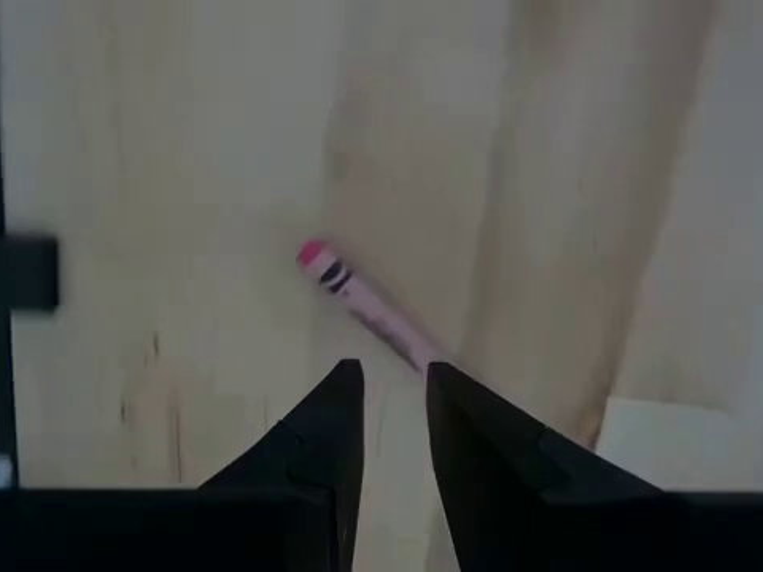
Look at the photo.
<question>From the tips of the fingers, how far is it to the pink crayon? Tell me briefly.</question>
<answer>My estimate: 51 mm.</answer>
